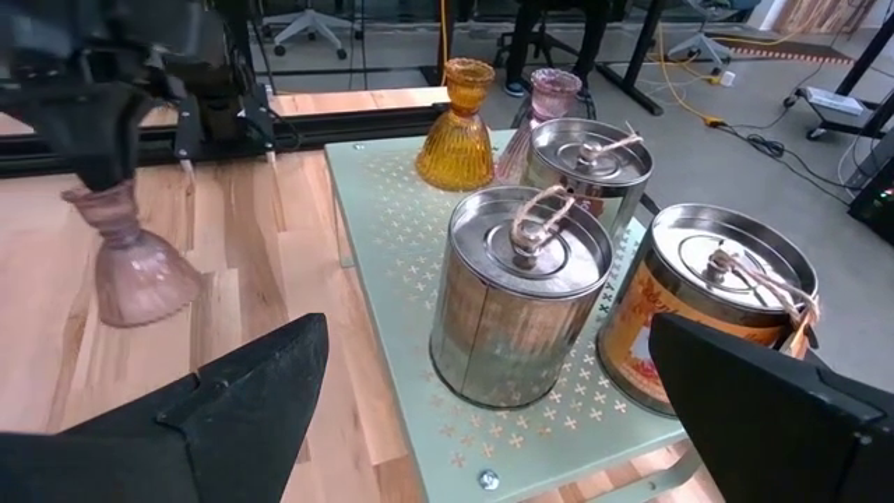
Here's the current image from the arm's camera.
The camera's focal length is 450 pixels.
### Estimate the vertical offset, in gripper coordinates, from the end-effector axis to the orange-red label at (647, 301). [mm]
Down: 44 millimeters.

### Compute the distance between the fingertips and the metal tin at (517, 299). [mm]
75 millimeters.

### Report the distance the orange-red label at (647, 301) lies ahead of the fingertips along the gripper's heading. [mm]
103 millimeters.

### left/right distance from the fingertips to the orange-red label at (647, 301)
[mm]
Right: 83 millimeters.

